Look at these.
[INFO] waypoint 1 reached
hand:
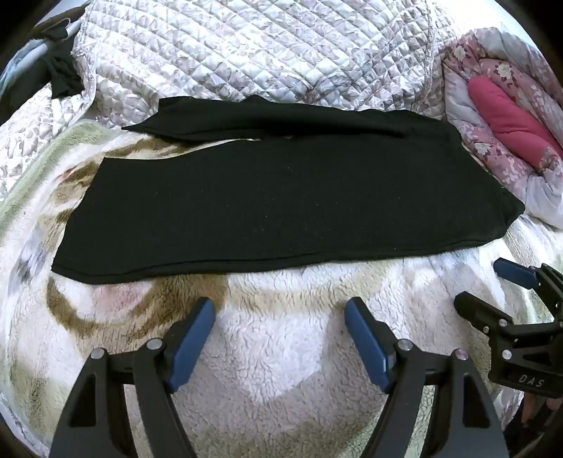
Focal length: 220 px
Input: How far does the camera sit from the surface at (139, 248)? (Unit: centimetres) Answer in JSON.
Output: {"estimate_cm": 13.4}
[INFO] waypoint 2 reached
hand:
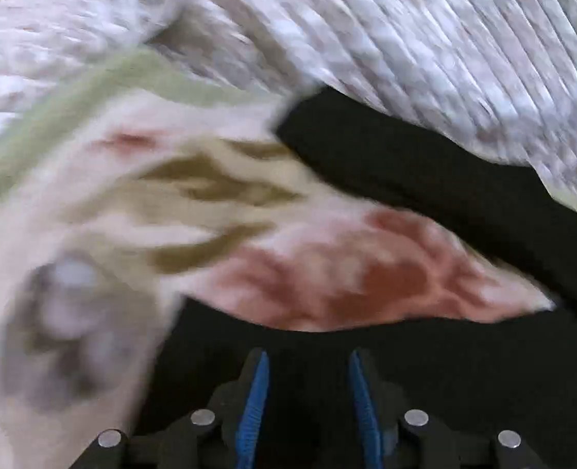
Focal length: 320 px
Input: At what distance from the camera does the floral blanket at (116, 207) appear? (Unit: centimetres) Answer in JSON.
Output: {"estimate_cm": 15.6}
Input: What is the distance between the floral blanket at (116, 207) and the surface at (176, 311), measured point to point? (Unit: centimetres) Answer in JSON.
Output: {"estimate_cm": 7.0}
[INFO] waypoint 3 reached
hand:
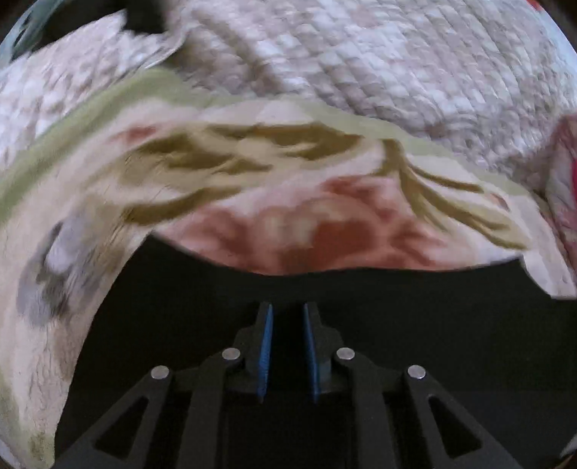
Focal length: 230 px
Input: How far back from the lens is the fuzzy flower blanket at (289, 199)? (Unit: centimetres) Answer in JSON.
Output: {"estimate_cm": 18.8}
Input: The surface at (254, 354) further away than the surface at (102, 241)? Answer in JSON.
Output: {"estimate": false}
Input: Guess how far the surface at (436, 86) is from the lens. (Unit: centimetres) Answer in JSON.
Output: {"estimate_cm": 27.3}
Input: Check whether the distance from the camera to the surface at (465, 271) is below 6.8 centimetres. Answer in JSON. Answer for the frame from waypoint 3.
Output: {"estimate": false}
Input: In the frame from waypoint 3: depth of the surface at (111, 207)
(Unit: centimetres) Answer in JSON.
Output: {"estimate_cm": 11.7}
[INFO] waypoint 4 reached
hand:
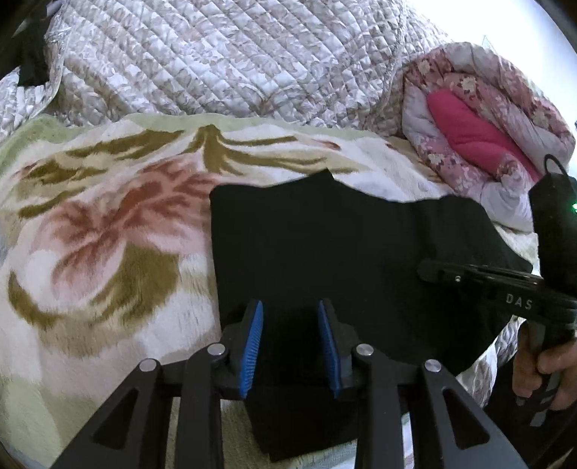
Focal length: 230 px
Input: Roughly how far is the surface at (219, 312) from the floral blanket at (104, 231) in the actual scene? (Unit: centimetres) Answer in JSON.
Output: {"estimate_cm": 13.8}
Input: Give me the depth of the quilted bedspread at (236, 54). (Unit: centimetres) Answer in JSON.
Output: {"estimate_cm": 34.4}
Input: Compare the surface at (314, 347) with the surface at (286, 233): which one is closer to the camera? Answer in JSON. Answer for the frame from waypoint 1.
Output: {"estimate": "surface at (314, 347)"}
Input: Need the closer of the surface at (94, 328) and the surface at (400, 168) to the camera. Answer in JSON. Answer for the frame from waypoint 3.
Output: {"estimate": "surface at (94, 328)"}
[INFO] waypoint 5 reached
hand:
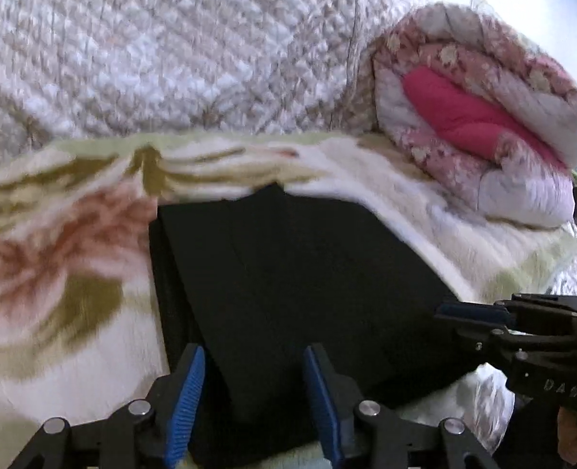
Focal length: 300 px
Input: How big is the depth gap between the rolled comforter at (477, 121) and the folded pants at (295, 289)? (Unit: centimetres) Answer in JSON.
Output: {"estimate_cm": 24.1}
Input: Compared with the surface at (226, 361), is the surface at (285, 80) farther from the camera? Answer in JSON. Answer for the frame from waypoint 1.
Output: {"estimate": true}
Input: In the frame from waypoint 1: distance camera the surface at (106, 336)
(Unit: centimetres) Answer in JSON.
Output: {"estimate_cm": 9.6}
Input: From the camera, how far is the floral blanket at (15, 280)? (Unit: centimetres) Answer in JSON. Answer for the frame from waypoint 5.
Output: {"estimate_cm": 16.6}
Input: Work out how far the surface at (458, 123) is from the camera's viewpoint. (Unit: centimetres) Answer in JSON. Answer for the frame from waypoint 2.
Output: {"estimate_cm": 36.4}
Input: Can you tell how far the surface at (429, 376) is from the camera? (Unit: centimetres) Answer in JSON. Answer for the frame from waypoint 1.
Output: {"estimate_cm": 5.4}
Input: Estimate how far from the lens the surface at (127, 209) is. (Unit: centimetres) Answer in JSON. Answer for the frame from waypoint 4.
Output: {"estimate_cm": 17.2}
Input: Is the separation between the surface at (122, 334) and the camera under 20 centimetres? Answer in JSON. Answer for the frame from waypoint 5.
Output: {"estimate": true}
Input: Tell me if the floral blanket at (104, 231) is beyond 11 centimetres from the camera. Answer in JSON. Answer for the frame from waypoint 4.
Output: {"estimate": true}
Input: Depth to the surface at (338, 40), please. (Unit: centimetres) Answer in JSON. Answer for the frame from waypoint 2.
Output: {"estimate_cm": 33.0}
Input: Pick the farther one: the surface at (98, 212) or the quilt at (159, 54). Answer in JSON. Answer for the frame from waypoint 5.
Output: {"estimate": "quilt at (159, 54)"}
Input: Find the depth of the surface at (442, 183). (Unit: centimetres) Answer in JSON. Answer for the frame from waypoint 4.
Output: {"estimate_cm": 41.2}
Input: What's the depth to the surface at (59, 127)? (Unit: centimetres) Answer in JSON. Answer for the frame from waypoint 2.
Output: {"estimate_cm": 19.0}
